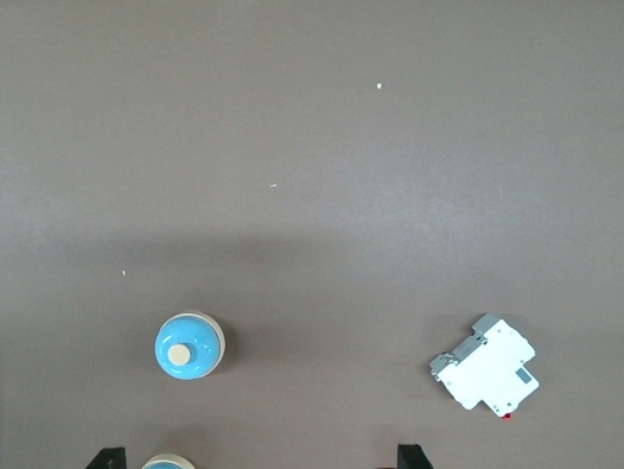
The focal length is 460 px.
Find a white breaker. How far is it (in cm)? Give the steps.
Position in the image: (485, 371)
Edge pixels: (457, 400), (523, 338)
Size in the image = √((523 − 457)² + (400 − 338)²) = 91 px
Real size ≈ 7.8 cm
Distance from the camera = focal length × real size ÷ size in the image = 460 × 7.8 ÷ 91 = 39.4 cm
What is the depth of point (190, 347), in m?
0.405
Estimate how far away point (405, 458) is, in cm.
13.8
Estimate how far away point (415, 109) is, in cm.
40.4
